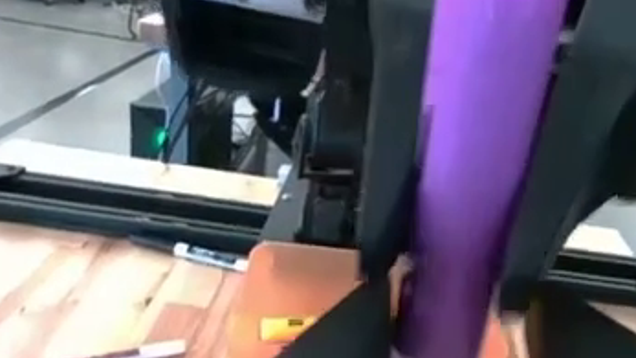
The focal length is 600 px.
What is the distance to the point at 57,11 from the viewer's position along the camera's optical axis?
5211mm

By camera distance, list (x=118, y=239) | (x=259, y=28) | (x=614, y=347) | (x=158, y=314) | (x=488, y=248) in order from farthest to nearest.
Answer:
1. (x=118, y=239)
2. (x=158, y=314)
3. (x=259, y=28)
4. (x=488, y=248)
5. (x=614, y=347)

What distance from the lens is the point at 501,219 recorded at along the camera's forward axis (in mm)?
92

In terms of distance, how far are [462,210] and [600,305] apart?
1.817 feet

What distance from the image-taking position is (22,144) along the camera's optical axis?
0.773 metres

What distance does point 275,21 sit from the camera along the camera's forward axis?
0.574 feet

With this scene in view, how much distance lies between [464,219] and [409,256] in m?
0.012

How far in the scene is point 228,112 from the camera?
2139 mm

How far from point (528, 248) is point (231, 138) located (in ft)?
7.283

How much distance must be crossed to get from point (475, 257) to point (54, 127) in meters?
3.320

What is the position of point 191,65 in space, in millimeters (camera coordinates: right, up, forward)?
(-35, 32, 178)

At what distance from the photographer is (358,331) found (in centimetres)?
8.0

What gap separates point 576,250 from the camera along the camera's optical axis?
24.48 inches

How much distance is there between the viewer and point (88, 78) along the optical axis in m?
3.941

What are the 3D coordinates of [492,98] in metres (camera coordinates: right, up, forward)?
(0.026, 0.012, 0.085)

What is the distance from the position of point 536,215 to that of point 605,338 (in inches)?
0.83

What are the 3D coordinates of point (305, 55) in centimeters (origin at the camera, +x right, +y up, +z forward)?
(-0.3, 3.5, 17.7)

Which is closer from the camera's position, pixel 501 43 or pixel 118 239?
pixel 501 43

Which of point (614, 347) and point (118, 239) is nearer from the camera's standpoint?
point (614, 347)

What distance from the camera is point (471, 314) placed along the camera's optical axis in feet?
0.325

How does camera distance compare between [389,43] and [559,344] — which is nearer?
[559,344]

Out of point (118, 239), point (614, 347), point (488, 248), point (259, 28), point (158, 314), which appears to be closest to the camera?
point (614, 347)

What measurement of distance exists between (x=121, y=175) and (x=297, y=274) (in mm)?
311
